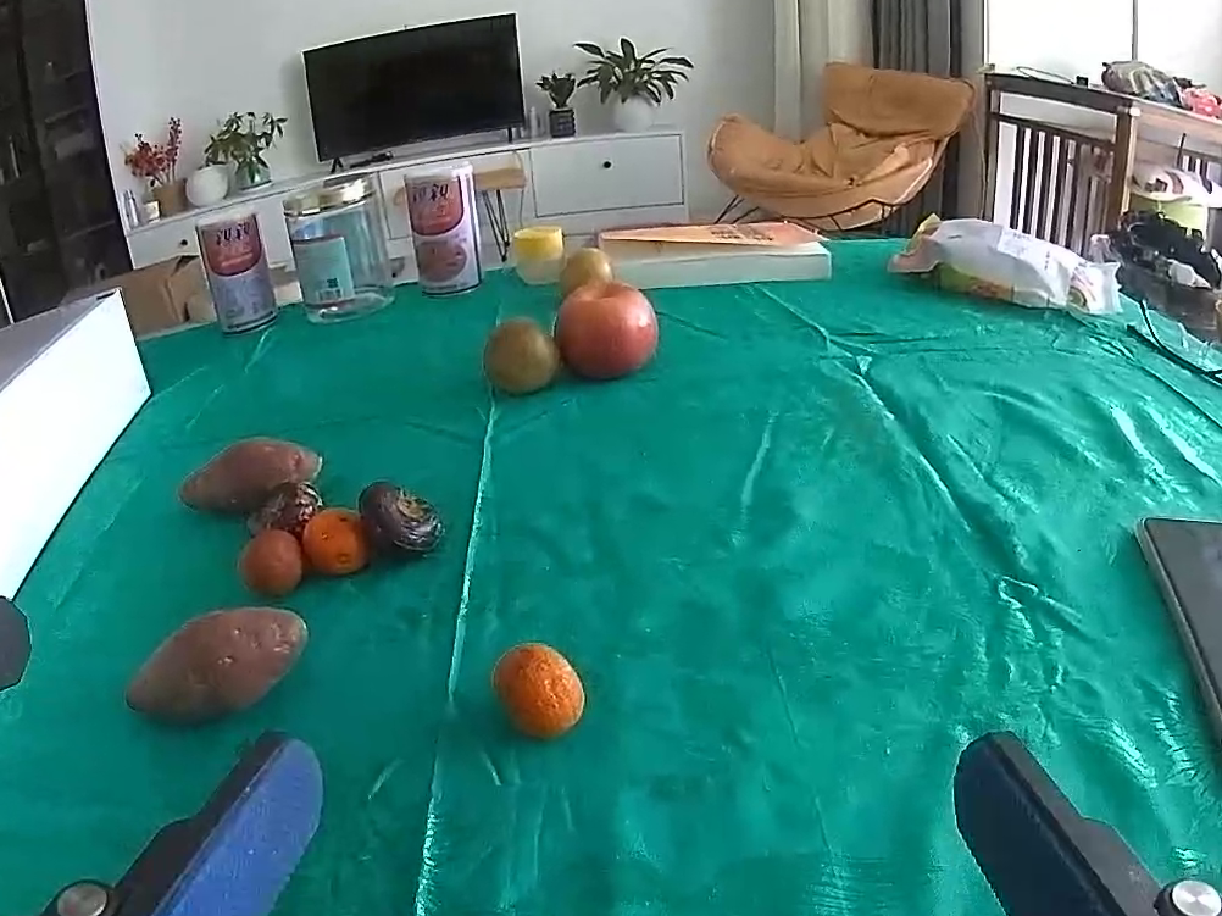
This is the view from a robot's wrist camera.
1. Is it the orange near (537, 682) or the red apple near (605, 329) that's closer to the camera?
The orange
2. Would you mind estimating how wide the red apple near (605, 329) is, in cm?
Roughly 6.6 centimeters
3. Quick check: width of the orange near (537, 682), in cm?
Roughly 2.7 centimeters
